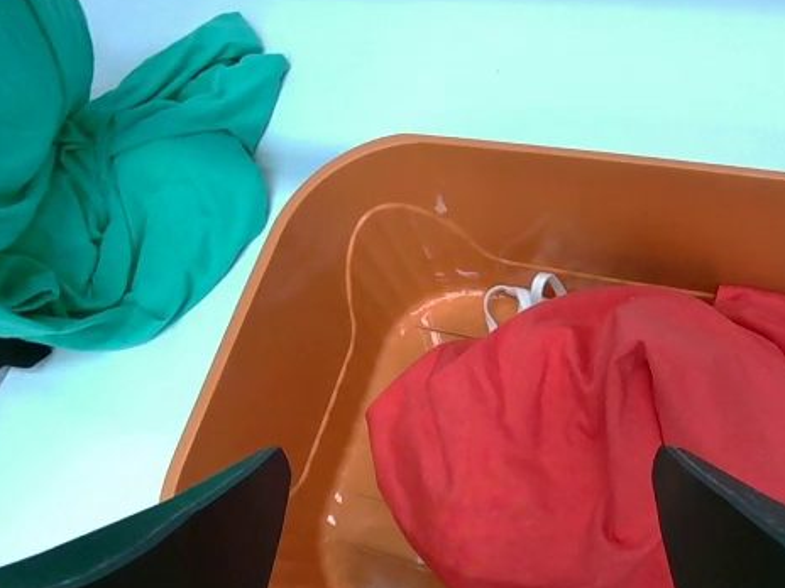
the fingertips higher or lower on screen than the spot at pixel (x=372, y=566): Higher.
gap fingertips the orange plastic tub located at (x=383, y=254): 0.29 m.
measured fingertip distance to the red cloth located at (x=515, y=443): 0.18 m.
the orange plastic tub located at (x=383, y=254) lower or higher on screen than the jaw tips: Higher.
